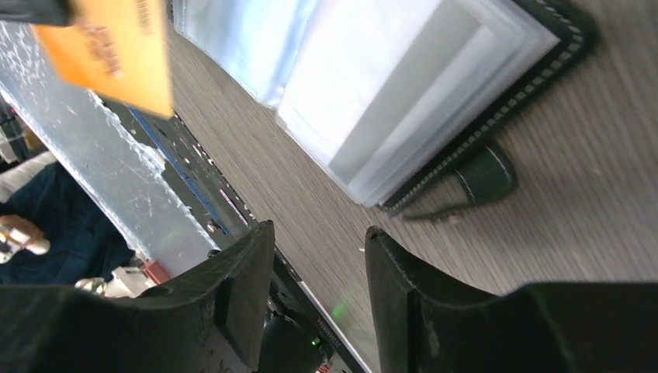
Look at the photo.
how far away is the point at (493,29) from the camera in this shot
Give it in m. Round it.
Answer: I'd say 0.08 m.
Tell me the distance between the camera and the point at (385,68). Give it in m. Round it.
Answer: The camera is 0.11 m from the point at (385,68).
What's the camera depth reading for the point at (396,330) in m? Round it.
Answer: The camera is 0.08 m from the point at (396,330).
